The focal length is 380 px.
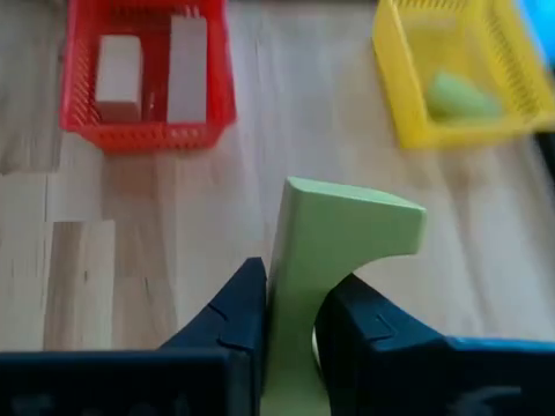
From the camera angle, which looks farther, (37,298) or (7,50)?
(7,50)

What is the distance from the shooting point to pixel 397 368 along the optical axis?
51 mm

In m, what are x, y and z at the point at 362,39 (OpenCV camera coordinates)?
(0.079, -0.159, 0.360)

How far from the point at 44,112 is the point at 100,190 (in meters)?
0.082

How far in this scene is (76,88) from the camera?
0.809ft

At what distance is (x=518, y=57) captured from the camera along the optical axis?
0.325 meters

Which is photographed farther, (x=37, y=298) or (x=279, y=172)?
(x=279, y=172)

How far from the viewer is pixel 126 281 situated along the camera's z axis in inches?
9.92

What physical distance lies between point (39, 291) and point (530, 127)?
0.379m

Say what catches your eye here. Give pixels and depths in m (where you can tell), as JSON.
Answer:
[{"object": "yellow bin", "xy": [463, 69]}, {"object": "light green block", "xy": [335, 244], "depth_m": 0.080}, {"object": "red bin", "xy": [147, 81], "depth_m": 0.302}]

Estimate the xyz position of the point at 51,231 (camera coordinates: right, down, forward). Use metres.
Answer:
(-0.161, 0.017, 0.253)

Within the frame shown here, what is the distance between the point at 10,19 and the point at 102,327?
0.908 feet

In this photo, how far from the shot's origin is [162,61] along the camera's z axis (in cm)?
31.2

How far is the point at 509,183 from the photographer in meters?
0.333

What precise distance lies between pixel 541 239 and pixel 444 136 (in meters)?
0.118

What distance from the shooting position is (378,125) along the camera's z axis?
0.331 meters

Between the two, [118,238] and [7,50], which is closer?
[118,238]

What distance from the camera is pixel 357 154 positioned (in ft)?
1.041
